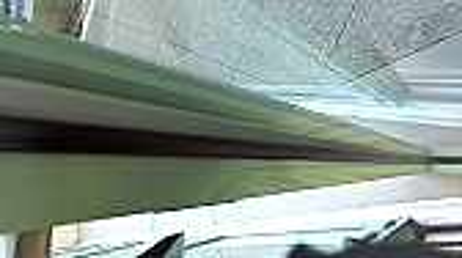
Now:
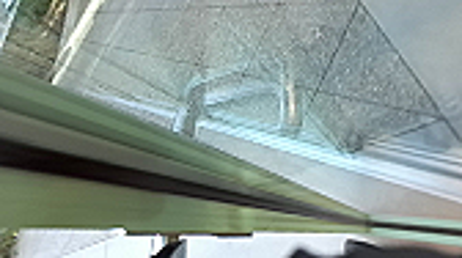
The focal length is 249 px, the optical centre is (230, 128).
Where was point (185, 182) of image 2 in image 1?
moved
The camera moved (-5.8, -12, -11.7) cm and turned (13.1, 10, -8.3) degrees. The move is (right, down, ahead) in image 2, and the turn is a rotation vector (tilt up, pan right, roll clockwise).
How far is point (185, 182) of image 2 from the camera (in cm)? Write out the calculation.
In image 1: it moved, so can't triangulate
Depth ≈ 18.6 cm
